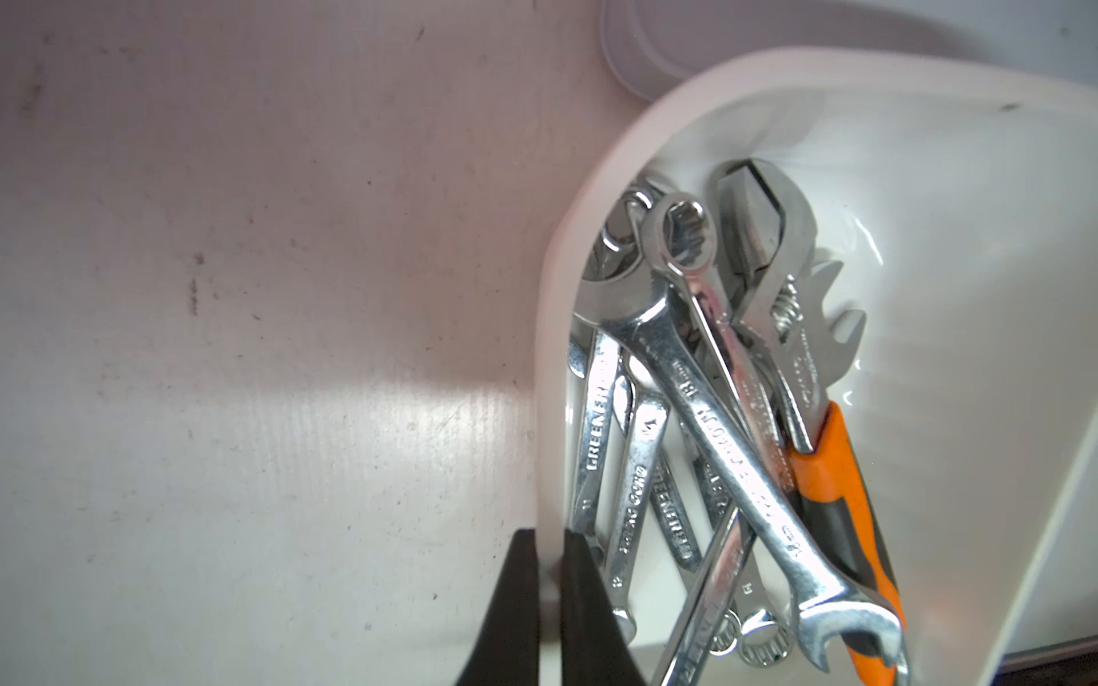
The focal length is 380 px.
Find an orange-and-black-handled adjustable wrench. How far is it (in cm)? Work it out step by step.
Location: (806, 351)
Edge pixels: (743, 162), (903, 612)
Size in the image = √((903 − 743)² + (612 − 162)²) = 478 px
True size ≈ 15.3 cm
Depth = focal length × true size / size in the image = 380 × 15.3 / 478 = 12.2 cm
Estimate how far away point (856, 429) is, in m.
0.168
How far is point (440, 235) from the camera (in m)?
0.123
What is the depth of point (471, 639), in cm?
16.7
